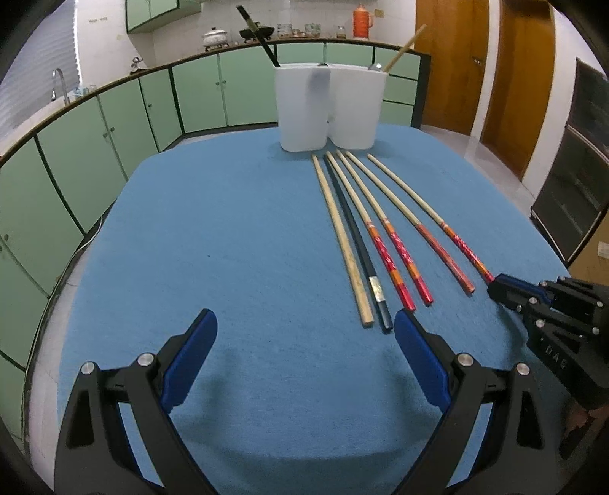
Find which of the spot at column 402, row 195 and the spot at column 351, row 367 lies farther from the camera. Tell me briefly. The spot at column 402, row 195 is more distant.
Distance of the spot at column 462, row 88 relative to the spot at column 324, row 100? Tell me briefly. Best guess: 266.0 cm.
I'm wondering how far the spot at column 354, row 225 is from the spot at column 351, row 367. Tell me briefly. Estimated: 12.1 cm.
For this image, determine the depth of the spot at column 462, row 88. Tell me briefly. Depth: 162.5 cm.
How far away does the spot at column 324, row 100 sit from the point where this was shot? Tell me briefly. The camera is 25.0 cm from the spot at column 324, row 100.
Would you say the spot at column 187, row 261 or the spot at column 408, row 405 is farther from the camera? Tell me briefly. It would be the spot at column 187, row 261.
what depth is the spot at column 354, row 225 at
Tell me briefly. It's roughly 20.2 cm from the lens.
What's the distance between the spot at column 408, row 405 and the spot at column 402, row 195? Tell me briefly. Looks like 20.7 cm.
